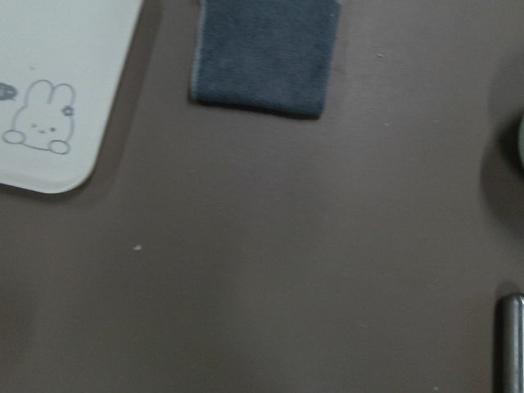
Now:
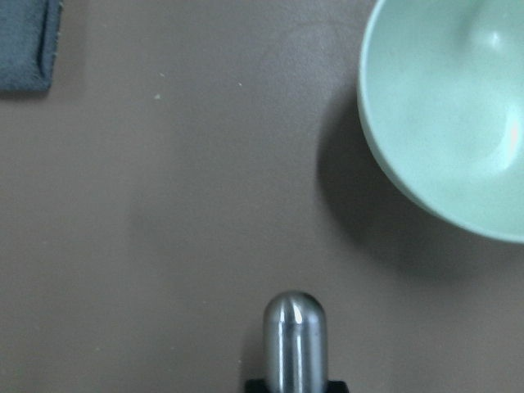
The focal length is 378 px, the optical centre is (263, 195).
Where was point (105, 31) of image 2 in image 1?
[353, 81]
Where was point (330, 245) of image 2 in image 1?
[486, 222]
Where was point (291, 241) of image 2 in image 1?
[463, 217]
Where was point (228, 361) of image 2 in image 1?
[424, 286]
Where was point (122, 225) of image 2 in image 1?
[362, 200]
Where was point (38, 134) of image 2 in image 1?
[312, 141]
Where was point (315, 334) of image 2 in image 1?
out of view
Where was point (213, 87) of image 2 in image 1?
[418, 121]
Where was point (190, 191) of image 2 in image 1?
[403, 183]
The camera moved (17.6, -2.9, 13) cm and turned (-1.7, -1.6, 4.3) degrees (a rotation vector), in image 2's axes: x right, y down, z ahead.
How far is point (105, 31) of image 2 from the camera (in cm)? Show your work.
Match in image 1: (353, 81)
Lens distortion: small
Corrected for the turn = (353, 81) rotated by (1.7, 1.6, -4.3) degrees = (356, 61)
Shift in x = 356 − 105 = 251 px
Pixels from centre = 356 − 263 = 93 px
Depth = (focal length × move right − pixels from centre × move ahead) ÷ shift = (378 × 17.6 − 93 × 13) ÷ 251 = (6652.8 − 1209) ÷ 251 = 5443.8 ÷ 251 = 21.7 cm
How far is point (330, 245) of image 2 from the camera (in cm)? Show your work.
Match in image 1: (486, 222)
Lens distortion: small
Corrected for the turn = (486, 222) rotated by (1.7, 1.6, -4.3) degrees = (501, 194)
Shift in x = 501 − 330 = 171 px
Pixels from centre = 501 − 263 = 238 px
Depth = (focal length × move right − pixels from centre × move ahead) ÷ shift = (378 × 17.6 − 238 × 13) ÷ 171 = (6652.8 − 3094) ÷ 171 = 3558.8 ÷ 171 = 20.8 cm
